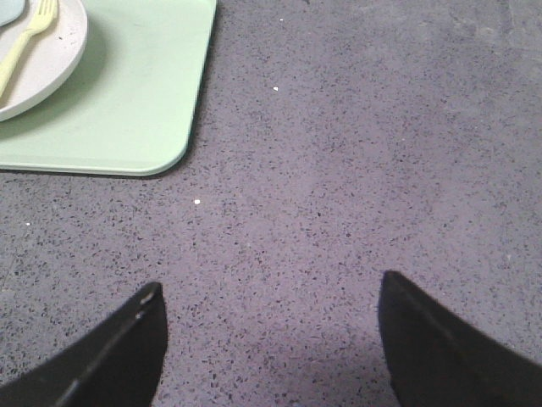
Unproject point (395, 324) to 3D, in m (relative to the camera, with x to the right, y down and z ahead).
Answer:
(0.031, 0.032, 0.102)

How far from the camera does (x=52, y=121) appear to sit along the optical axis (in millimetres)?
364

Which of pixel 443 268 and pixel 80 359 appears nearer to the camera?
pixel 80 359

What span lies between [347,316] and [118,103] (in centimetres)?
26.7

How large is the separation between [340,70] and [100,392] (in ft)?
1.26

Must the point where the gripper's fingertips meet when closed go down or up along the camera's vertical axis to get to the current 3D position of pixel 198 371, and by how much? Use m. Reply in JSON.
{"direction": "down", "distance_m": 0.074}

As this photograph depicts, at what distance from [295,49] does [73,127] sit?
22.6 centimetres

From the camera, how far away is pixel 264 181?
332 millimetres

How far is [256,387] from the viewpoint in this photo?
24.6 centimetres

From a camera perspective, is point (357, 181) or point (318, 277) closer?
point (318, 277)

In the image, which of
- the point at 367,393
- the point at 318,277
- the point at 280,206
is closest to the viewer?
the point at 367,393

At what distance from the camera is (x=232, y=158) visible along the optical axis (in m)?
0.34

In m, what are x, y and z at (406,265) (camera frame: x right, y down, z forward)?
(0.096, 0.050, 0.291)

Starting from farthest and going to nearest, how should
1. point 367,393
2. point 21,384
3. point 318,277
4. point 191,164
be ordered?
point 191,164 → point 318,277 → point 367,393 → point 21,384

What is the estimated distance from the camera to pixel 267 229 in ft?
1.01

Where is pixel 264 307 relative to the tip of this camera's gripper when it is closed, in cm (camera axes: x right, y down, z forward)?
(-0.5, 4.2, 15.7)

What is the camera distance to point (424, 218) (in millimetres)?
313

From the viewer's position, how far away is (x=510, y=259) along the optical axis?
295 millimetres

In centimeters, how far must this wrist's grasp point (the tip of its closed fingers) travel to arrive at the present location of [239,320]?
16.1

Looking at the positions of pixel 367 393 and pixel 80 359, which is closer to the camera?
pixel 80 359

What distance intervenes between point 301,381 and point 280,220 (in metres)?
0.11

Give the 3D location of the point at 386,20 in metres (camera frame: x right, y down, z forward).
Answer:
(0.129, -0.188, 0.458)

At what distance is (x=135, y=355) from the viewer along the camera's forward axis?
90mm

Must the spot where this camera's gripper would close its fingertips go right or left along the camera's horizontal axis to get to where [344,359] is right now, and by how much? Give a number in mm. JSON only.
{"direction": "right", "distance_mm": 43}

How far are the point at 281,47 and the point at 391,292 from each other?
0.37 m

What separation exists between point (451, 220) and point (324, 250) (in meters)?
0.10

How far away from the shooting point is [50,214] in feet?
1.02
